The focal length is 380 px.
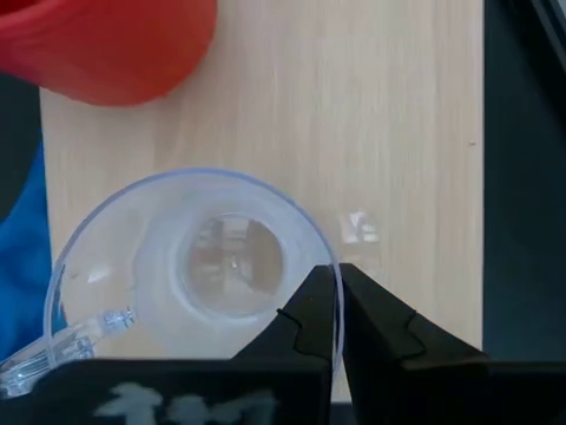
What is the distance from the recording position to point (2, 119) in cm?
31.3

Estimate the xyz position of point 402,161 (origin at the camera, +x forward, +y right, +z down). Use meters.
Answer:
(0.172, 0.055, -0.023)

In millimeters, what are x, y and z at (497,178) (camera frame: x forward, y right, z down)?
(326, 188, -29)

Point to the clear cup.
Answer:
(191, 274)

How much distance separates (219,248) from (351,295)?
0.092 m

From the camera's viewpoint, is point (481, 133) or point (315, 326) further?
point (481, 133)

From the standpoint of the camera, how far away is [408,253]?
17.4 centimetres

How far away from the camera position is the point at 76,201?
17.2cm

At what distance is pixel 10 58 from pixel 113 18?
0.091ft

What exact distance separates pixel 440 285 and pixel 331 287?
108 mm

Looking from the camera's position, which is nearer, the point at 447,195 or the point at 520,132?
the point at 447,195

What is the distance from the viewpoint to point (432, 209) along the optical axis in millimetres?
173

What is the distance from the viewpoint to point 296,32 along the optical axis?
0.169 metres

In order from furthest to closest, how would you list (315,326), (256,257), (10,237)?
(10,237), (256,257), (315,326)

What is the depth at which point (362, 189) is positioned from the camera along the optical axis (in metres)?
0.173

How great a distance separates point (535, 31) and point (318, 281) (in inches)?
13.75

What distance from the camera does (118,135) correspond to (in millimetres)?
171

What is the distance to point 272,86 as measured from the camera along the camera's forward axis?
170mm
